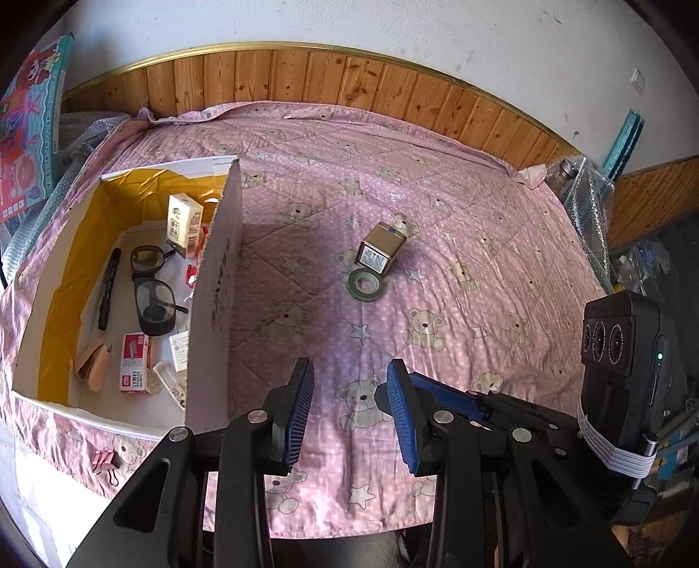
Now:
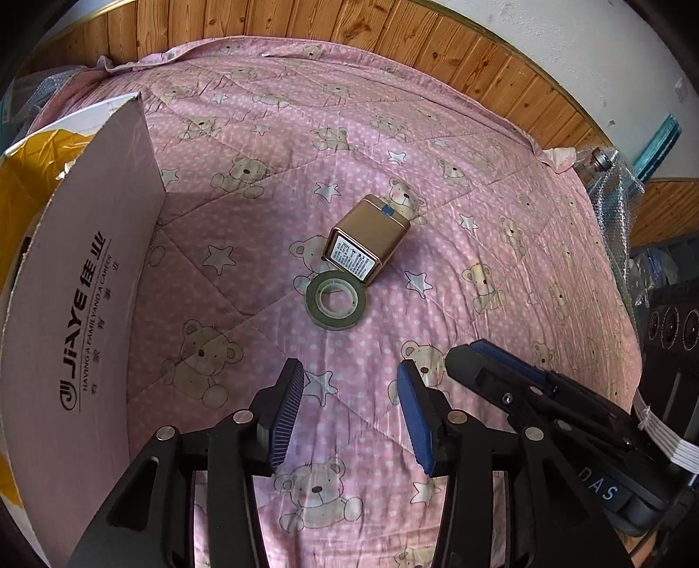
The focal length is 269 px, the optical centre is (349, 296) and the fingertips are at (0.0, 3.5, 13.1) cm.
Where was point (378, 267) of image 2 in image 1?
[389, 262]
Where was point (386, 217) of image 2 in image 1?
[392, 234]
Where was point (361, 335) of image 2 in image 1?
[383, 304]
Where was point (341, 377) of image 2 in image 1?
[373, 328]
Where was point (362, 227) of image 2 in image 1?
[378, 241]
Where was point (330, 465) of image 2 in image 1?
[371, 381]
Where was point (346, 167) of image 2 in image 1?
[362, 206]
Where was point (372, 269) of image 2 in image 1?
[386, 264]
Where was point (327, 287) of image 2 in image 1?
[360, 277]
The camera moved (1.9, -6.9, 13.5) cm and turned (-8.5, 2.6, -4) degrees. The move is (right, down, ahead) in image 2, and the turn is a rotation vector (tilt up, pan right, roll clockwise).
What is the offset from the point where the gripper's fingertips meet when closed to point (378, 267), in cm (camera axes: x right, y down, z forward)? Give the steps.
In image 1: (389, 262)
Lens distortion: small
Corrected for the turn = (389, 262) rotated by (8.5, -2.6, 4) degrees = (381, 223)
Parallax in y = 223 − 267 = -44 px
Pixels from centre = 223 − 296 = -73 px
Depth = (focal length × move down − pixels from centre × move ahead) / parallax = (269 × (-6.9) − (-73) × 13.5) / (-44) = (-1856.1 − (-985.5)) / (-44) = -870.6 / (-44) = 19.8 cm
Right of the camera = (x − centre x) × depth / focal length = (378 − 349) × 19.8 / 269 = 2.1 cm
Down from the camera = (y − centre y) × depth / focal length = (267 − 296) × 19.8 / 269 = -2.1 cm
Offset = (right, down, depth) − fingertips = (2.1, -2.1, 19.8) − (0.0, 3.5, 13.1) = (2.1, -5.6, 6.7) cm
Between the fingers? no
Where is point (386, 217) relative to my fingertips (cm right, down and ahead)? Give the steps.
In image 1: (392, 234)
Lens distortion: small
Corrected for the turn = (392, 234) rotated by (8.5, -2.6, 4) degrees = (387, 194)
Parallax in y = 194 − 217 = -23 px
Pixels from centre = 194 − 296 = -102 px
Depth = (focal length × move down − pixels from centre × move ahead) / parallax = (269 × (-6.9) − (-102) × 13.5) / (-23) = (-1856.1 − (-1377)) / (-23) = -479.1 / (-23) = 20.8 cm
Right of the camera ≈ 3.0 cm
Down from the camera ≈ -6.4 cm
Offset = (right, down, depth) − fingertips = (3.0, -6.4, 20.8) − (0.0, 3.5, 13.1) = (3.0, -9.9, 7.7) cm
Between the fingers? no
